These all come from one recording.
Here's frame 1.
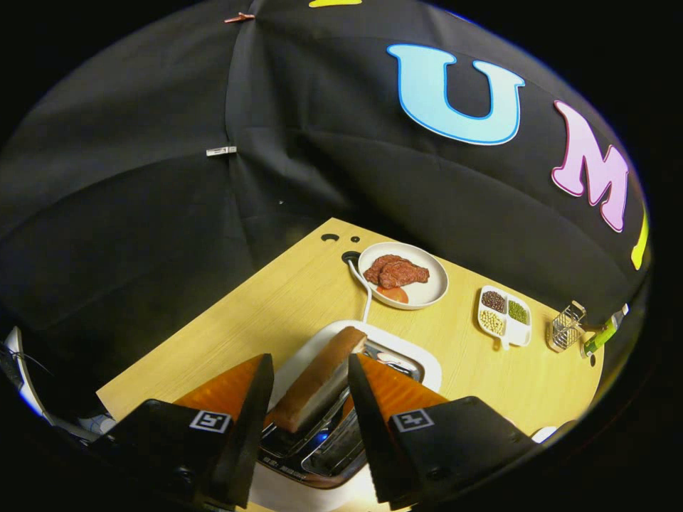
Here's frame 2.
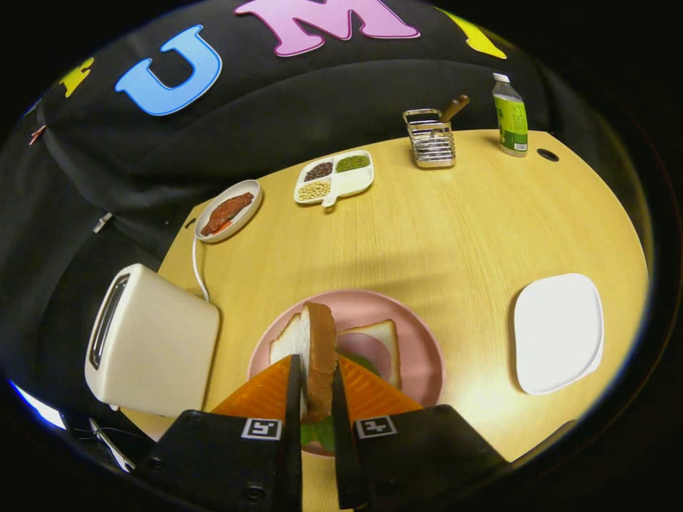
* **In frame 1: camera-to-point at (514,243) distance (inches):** 19.1
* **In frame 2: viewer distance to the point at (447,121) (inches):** 10.7
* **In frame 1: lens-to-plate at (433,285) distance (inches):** 18.6
